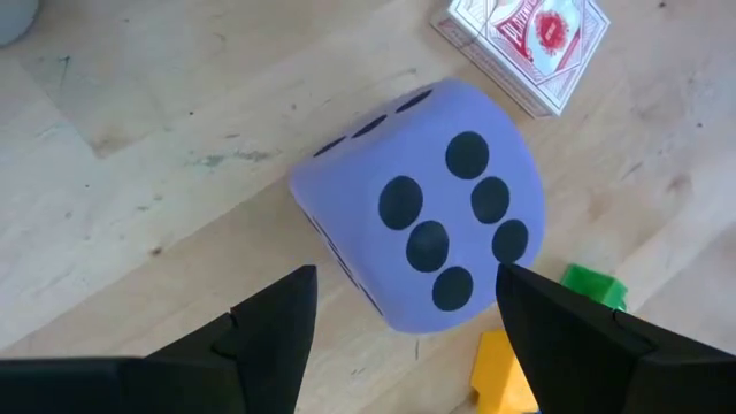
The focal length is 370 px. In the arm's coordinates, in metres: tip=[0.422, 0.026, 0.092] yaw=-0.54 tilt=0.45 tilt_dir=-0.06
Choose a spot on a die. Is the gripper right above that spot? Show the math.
Die: pixel (431, 230)
Spot straight below the gripper: (387, 264)
Error right in the image ~ 0.016 m
Error up in the image ~ 0.010 m
Image right, in the arm's axes = (cos(yaw), sin(yaw)) = (cos(-0.54), sin(-0.54)) = (0.858, -0.514)
Image up, in the arm's axes = (-sin(yaw), cos(yaw)) = (0.514, 0.858)
Move = error right * image right + error up * image up = 0.016 * (0.858, -0.514) + 0.010 * (0.514, 0.858) = (0.019, 0.000) m
Goal = tip + move = (0.422, 0.026) + (0.019, 0.000) = (0.441, 0.026) m
Distance to move = sqrt(0.019**2 + 0.000**2) = 0.019 m
Lined up (within 0.02 m)? 0.019 < 0.02, so yes
